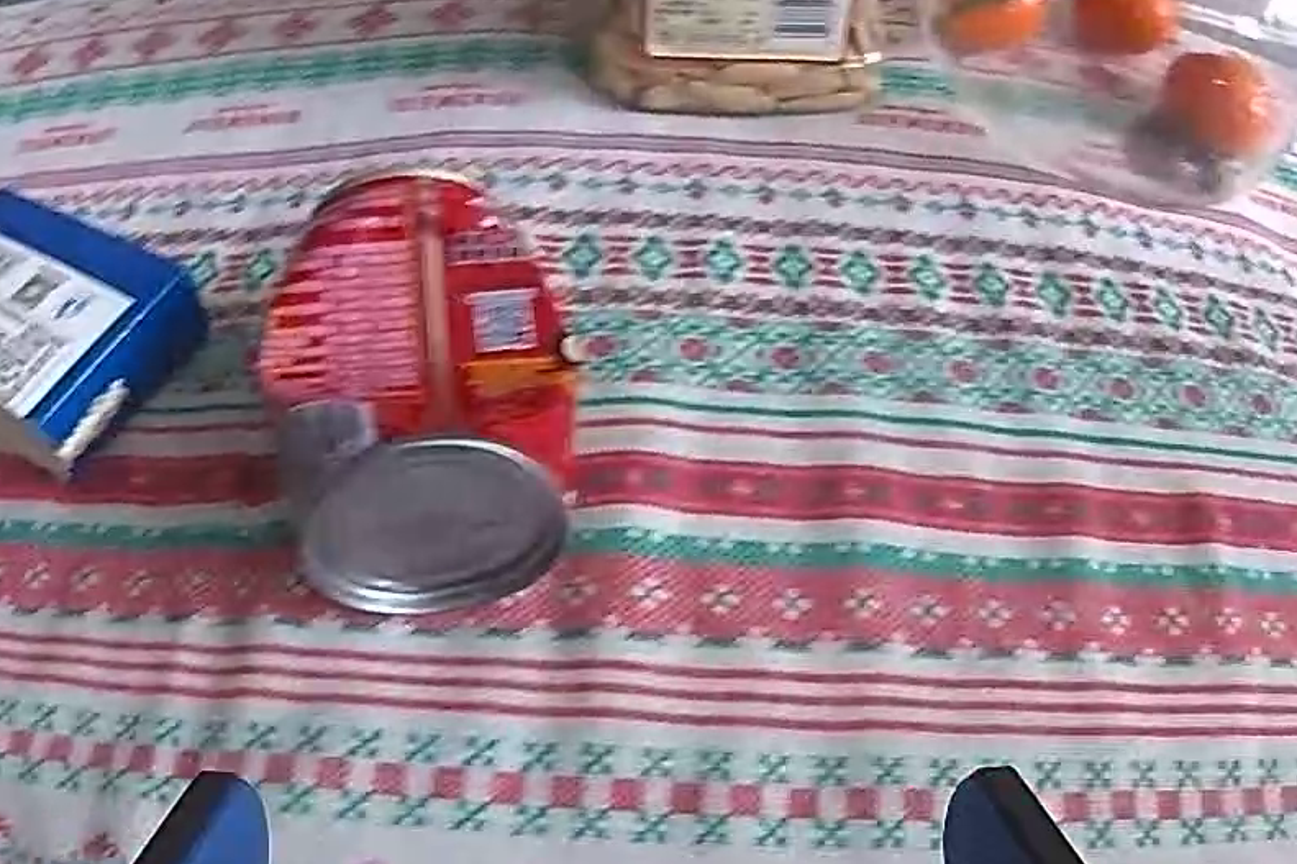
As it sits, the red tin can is 4.7 centimeters tall.
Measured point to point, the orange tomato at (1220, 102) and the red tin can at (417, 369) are 26.6 centimeters apart.
